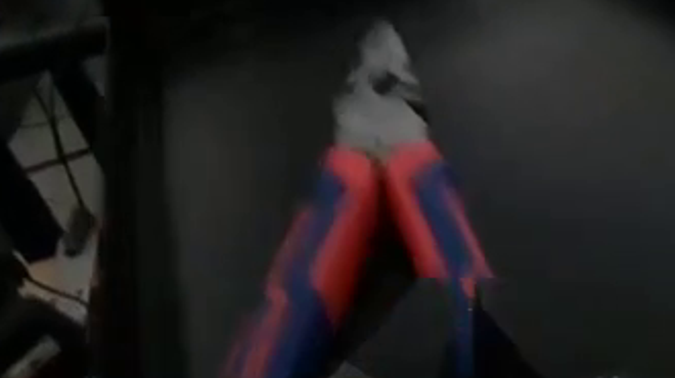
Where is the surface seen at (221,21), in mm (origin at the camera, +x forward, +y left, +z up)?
(316, 53, 78)

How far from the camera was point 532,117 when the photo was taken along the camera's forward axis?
0.685ft

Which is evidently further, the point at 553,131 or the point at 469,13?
the point at 469,13

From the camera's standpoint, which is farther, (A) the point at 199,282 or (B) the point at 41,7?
(B) the point at 41,7

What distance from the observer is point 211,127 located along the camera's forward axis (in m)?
0.242

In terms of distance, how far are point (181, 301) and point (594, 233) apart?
10.8cm

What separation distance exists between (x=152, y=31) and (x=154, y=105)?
63 millimetres

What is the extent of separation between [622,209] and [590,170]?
0.018m

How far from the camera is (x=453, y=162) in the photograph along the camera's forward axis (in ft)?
0.655

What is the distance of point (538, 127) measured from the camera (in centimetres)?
20.3

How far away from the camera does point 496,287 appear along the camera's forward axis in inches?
3.96

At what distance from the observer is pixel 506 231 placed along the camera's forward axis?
0.561 feet

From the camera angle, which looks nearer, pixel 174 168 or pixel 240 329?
pixel 240 329

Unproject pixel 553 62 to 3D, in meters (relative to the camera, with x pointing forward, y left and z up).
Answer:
(0.232, -0.077, 0.045)

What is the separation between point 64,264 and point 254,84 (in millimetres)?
665

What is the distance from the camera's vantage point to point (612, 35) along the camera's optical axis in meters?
0.238

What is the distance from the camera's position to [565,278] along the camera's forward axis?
0.154 metres
